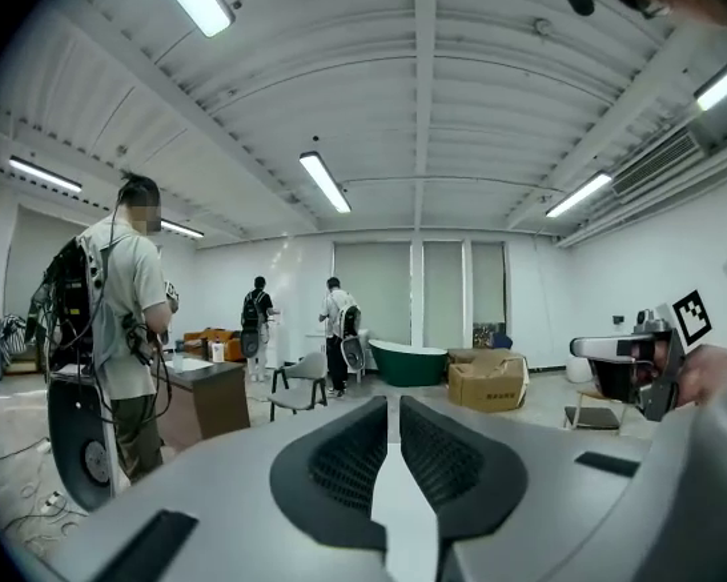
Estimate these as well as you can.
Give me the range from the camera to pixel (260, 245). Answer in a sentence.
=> Pixel (260, 245) is at a depth of 4.33 m.
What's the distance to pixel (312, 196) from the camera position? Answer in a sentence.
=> The camera sees pixel (312, 196) at a depth of 2.96 m.
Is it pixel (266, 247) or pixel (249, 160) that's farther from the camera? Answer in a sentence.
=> Measured from the camera, the farther of pixel (266, 247) and pixel (249, 160) is pixel (266, 247).
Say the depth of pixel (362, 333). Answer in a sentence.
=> The z-distance from the camera to pixel (362, 333) is 3.45 m.
